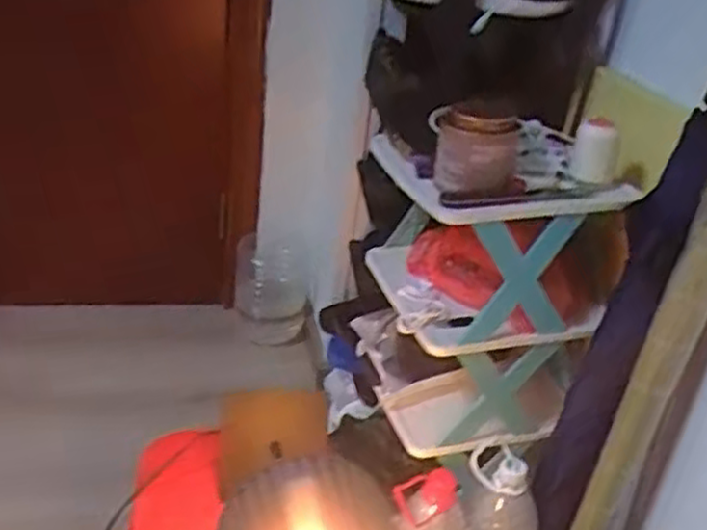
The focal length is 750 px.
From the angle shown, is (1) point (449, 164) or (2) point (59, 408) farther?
(2) point (59, 408)

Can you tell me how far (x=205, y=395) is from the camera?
1.441 meters

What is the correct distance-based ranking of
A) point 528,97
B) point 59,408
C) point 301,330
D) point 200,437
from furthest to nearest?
1. point 301,330
2. point 59,408
3. point 528,97
4. point 200,437

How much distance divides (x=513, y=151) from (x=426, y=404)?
14.86 inches

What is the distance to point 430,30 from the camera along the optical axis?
37.80 inches

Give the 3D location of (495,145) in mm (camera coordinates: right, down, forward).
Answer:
(155, -131, 818)

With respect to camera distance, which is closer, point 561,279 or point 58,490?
point 561,279

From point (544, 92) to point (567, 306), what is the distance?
0.315m

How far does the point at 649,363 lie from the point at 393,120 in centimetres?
49.8

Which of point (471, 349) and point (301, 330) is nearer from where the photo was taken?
point (471, 349)

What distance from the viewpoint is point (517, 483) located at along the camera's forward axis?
911mm

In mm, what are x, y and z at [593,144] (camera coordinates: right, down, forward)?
(281, -141, 875)

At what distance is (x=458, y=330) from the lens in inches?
34.71

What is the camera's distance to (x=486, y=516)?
36.89 inches

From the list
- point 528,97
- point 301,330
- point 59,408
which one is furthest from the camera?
point 301,330

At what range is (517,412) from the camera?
97.4 centimetres

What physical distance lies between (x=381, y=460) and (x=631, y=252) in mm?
510

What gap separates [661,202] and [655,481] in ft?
1.092

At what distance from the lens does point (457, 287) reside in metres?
0.946

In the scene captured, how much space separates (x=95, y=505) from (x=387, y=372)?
1.530ft

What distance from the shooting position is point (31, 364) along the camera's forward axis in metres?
1.413

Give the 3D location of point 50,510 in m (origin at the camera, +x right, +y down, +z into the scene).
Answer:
(-0.433, 0.350, 1.069)

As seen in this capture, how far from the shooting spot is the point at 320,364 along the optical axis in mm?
1439
